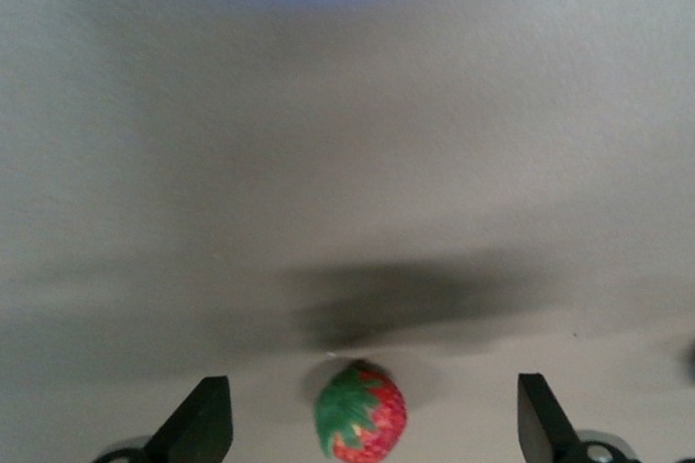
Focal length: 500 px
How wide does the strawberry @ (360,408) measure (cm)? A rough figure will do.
Something like 3cm.
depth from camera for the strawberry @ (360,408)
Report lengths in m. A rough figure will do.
Depth: 0.17m.
